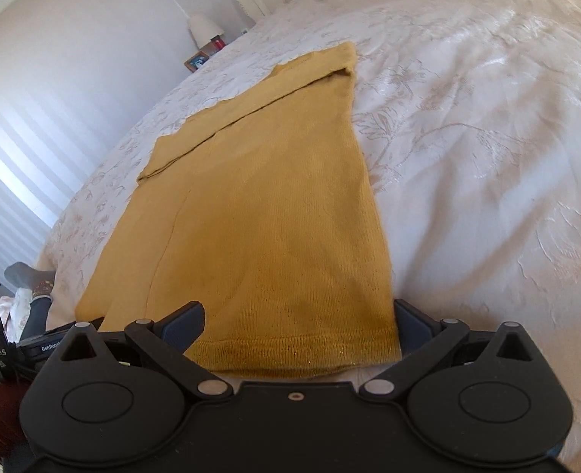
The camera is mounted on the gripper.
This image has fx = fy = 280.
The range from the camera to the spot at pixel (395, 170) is 15.5 cm.
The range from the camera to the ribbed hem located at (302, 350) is 12.3 cm.
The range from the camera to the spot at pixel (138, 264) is 25.4 cm.
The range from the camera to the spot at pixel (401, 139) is 16.9 cm.
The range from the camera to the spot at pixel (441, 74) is 19.4 cm.
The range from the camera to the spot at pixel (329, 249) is 14.4 cm.
